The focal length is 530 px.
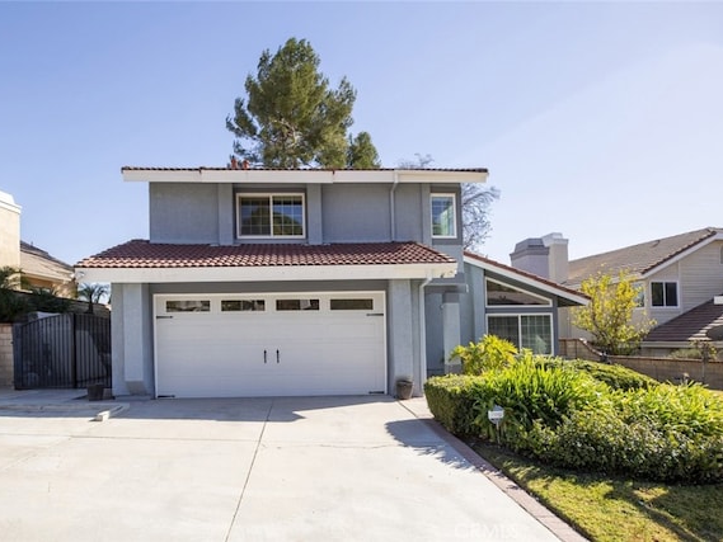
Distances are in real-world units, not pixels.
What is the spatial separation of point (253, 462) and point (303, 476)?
0.90 meters

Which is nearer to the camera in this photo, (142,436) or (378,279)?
(142,436)

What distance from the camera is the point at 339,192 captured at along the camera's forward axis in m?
14.7

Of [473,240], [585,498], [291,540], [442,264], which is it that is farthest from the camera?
[473,240]

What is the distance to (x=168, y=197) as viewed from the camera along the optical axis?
46.4ft

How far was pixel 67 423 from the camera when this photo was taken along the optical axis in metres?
9.48

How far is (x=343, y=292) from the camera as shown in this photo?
511 inches

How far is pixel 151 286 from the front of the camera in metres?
12.5

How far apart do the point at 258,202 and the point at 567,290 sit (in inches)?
388

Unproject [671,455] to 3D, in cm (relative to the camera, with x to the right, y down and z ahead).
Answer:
(382, 227, 655)

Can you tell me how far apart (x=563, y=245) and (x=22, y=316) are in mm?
21539

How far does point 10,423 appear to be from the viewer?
946 cm

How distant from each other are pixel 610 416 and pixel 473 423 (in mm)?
2014

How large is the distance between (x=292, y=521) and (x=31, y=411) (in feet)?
26.7

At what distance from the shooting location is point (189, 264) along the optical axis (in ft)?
38.6

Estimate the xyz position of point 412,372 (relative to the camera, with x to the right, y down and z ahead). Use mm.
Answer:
(1217, 2435, 12654)

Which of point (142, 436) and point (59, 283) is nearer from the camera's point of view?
point (142, 436)

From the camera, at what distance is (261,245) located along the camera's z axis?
14.1 m

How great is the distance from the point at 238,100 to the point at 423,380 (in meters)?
18.1

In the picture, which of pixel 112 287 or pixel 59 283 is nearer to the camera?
pixel 112 287

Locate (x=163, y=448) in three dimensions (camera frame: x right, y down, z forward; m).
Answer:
(-2.94, 2.64, 7.77)

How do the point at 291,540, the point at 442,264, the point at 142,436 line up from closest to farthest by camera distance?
1. the point at 291,540
2. the point at 142,436
3. the point at 442,264

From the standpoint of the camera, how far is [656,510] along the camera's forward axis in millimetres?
5699
